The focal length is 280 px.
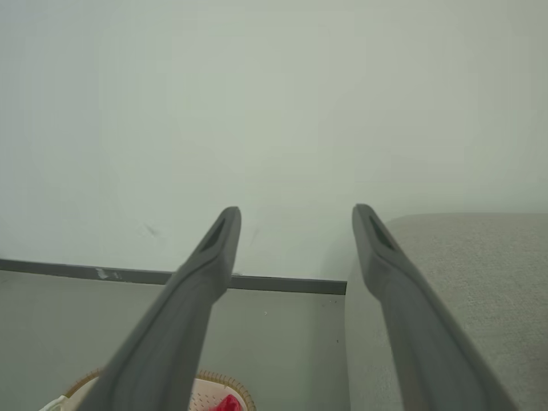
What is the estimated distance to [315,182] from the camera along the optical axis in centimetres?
52.1

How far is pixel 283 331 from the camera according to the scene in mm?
614

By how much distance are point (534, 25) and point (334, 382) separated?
0.64 m

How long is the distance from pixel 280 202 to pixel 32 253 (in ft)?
2.31

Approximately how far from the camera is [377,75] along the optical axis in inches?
16.45

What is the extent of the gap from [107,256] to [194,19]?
580mm

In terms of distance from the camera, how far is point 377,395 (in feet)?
0.82

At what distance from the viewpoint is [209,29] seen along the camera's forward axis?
0.42m

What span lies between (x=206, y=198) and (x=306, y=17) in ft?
1.15

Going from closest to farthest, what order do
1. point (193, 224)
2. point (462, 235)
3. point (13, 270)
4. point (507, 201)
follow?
point (462, 235) < point (507, 201) < point (193, 224) < point (13, 270)

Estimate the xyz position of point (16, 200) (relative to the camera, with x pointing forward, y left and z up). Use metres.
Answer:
(0.656, 0.601, 0.012)

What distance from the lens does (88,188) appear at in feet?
1.99

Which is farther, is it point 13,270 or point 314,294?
point 13,270

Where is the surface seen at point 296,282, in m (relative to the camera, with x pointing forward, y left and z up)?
(0.668, -0.055, -0.185)

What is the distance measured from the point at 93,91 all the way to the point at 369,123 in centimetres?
46.6

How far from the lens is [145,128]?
0.52 m

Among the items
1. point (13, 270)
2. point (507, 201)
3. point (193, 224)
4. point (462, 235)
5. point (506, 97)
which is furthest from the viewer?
point (13, 270)

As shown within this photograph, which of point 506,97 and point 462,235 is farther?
point 506,97

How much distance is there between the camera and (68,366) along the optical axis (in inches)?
22.71

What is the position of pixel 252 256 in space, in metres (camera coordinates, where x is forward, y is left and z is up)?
(0.643, 0.050, -0.116)

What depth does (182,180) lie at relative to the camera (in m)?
0.56

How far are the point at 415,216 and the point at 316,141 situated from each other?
19.9 cm

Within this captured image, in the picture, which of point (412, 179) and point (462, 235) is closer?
point (462, 235)
